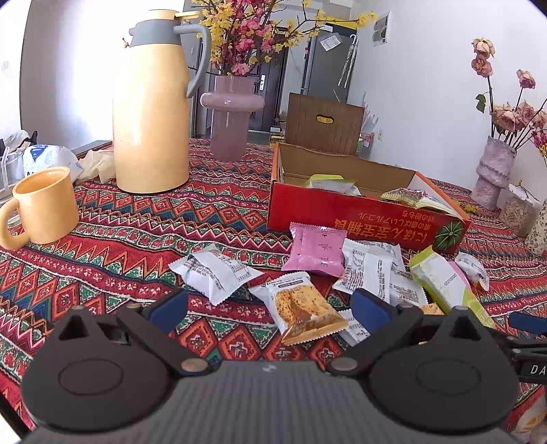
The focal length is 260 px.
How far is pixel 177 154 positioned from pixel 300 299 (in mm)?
314

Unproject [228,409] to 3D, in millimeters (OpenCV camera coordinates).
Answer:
(-9, 38, 43)

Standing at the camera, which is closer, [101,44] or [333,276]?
[333,276]

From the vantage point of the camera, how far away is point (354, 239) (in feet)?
1.126

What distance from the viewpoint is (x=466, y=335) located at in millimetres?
68

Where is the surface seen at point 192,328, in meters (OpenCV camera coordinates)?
(-0.065, 0.084, 0.195)

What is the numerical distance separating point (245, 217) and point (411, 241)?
0.821 feet

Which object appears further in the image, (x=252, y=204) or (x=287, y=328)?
(x=252, y=204)

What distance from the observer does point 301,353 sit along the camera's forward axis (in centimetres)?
18.9

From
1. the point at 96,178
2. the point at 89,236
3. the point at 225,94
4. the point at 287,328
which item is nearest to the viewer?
the point at 287,328

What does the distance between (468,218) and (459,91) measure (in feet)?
3.561

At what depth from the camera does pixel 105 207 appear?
0.337 metres

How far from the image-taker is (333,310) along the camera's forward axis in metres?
0.204

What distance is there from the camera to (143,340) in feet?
0.216

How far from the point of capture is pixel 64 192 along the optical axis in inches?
9.80

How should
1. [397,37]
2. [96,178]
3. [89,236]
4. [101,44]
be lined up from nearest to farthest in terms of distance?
[89,236], [96,178], [397,37], [101,44]

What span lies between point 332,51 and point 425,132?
198.3 centimetres

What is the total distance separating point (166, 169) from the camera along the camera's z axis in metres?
0.385

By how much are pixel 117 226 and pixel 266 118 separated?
15.057 ft

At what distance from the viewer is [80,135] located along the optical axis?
2.452 m

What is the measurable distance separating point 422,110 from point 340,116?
1.980ft

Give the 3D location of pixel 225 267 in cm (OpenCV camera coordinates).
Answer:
(-4.1, 3.6, 22.8)

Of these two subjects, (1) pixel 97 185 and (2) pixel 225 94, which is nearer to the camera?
(1) pixel 97 185
